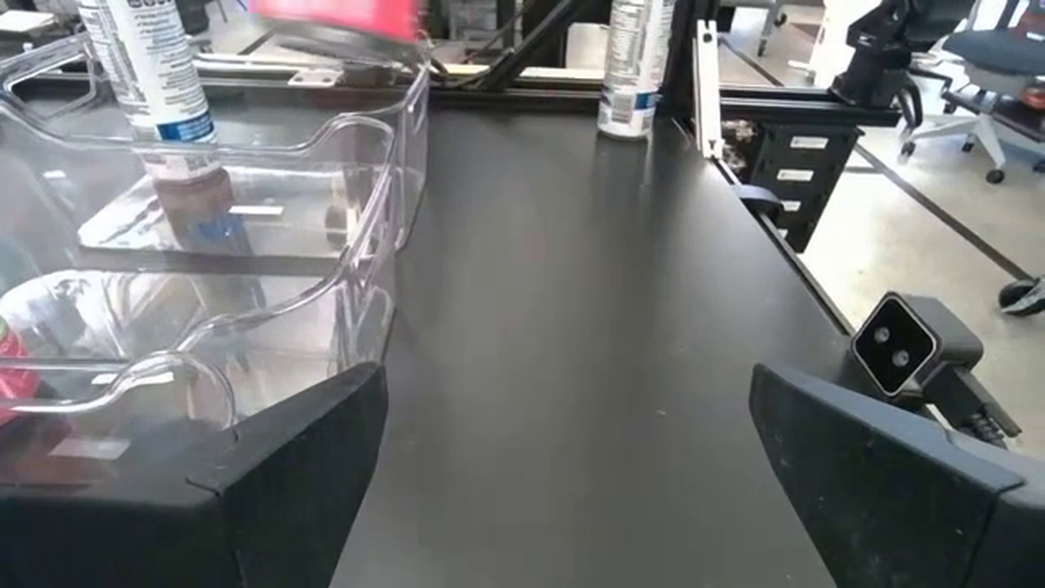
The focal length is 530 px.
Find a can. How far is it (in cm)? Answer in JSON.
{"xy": [640, 64], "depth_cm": 52.3}
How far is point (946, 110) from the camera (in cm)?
312.5
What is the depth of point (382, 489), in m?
0.239
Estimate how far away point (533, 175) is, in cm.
49.1
